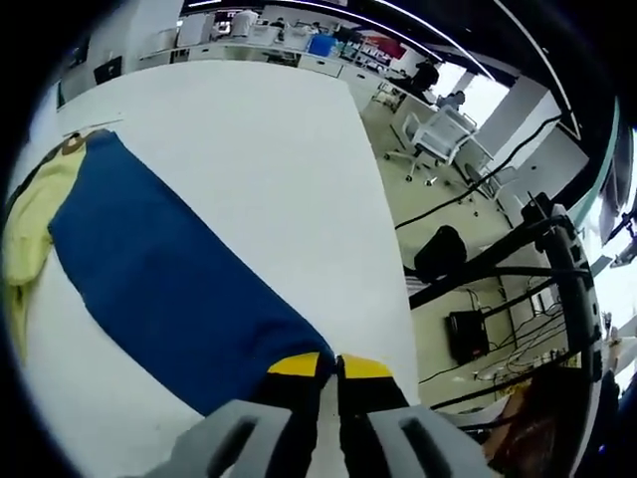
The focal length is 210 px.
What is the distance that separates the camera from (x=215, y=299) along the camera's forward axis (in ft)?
0.36

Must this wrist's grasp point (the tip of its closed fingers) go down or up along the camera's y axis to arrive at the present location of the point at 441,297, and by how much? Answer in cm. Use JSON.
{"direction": "down", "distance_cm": 22.4}

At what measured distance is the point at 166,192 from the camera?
0.13 meters

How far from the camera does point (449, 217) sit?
1.82 meters

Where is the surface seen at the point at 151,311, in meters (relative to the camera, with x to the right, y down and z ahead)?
(-0.103, 0.033, 0.089)

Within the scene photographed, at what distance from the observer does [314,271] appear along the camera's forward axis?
0.15 meters

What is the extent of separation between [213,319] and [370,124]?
9.740 ft

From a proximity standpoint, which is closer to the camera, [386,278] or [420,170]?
[386,278]

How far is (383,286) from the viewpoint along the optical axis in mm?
167

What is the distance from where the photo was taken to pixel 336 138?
276mm

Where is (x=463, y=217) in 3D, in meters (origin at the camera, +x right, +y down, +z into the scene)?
(1.542, -0.434, 1.980)

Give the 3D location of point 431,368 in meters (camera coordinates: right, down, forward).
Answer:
(0.596, 0.643, 0.961)

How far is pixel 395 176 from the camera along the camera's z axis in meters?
1.78

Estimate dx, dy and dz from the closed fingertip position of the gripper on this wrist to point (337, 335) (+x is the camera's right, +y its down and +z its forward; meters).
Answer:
(-0.004, -0.002, 0.006)

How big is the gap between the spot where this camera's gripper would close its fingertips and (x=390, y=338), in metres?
0.04

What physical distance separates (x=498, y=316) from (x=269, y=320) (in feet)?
7.22

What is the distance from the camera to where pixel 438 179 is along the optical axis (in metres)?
2.21

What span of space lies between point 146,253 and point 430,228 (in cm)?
177.2

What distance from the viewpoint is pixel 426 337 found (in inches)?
41.47

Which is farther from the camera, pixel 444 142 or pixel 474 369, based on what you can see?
pixel 444 142

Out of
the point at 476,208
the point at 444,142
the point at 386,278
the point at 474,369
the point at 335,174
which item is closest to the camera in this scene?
the point at 386,278

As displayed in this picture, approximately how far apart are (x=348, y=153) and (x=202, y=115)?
0.23 metres

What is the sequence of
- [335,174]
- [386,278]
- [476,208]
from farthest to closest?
[476,208], [335,174], [386,278]

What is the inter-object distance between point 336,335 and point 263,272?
0.07 metres

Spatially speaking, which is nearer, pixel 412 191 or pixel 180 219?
pixel 180 219

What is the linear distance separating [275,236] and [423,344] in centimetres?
116.7

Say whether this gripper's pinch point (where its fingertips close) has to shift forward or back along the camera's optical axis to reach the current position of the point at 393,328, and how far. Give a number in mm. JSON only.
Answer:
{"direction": "forward", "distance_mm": 23}
